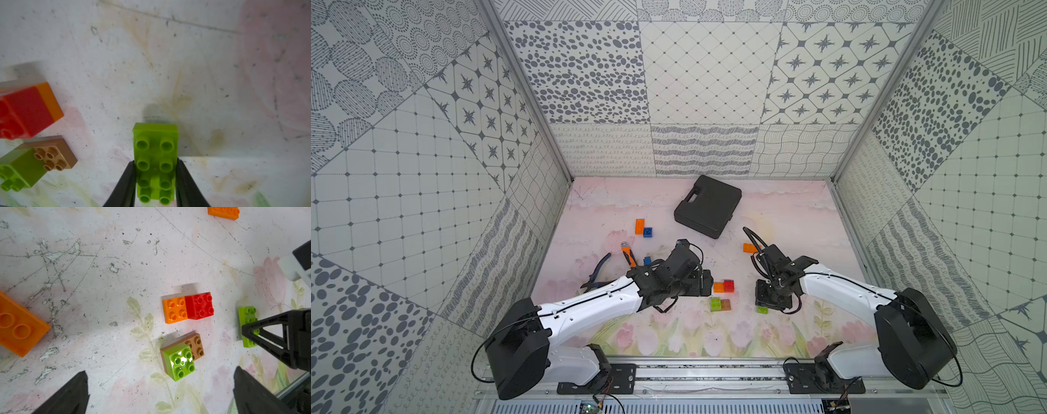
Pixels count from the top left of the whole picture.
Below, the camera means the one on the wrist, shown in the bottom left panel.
[INFO] the stacked bricks seen at (187, 307) side relative to gripper (left/right): Right.
[INFO] axial distance tip to the stacked bricks seen at (187, 307): 12 centimetres.
